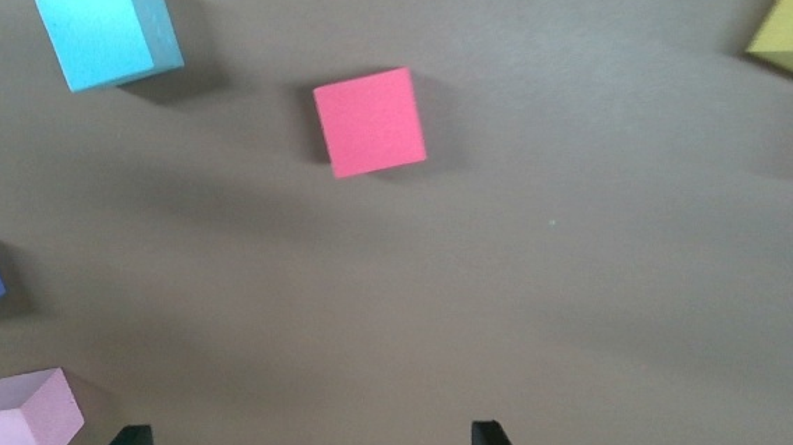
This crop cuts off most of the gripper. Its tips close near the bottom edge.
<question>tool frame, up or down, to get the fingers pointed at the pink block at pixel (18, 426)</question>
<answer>Down</answer>
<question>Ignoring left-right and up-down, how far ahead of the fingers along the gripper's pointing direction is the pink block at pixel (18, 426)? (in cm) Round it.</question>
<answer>Approx. 25 cm</answer>
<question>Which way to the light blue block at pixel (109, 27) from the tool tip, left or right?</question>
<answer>Left</answer>
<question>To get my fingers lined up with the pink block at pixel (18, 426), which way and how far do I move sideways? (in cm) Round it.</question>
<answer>Left: 25 cm</answer>
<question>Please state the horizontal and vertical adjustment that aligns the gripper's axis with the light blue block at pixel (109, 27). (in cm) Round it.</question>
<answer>Left: 14 cm, up: 17 cm</answer>
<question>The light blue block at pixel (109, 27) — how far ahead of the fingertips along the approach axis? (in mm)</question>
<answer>Approx. 188 mm</answer>
